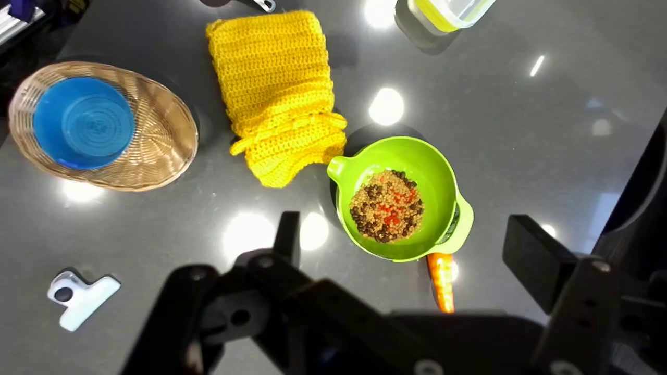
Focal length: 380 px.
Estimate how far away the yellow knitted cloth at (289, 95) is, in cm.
59.3
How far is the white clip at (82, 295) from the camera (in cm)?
54.1
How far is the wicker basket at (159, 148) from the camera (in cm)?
50.9
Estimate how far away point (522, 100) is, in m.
0.729
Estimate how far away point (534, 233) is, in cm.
13.9
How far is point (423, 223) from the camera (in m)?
0.655
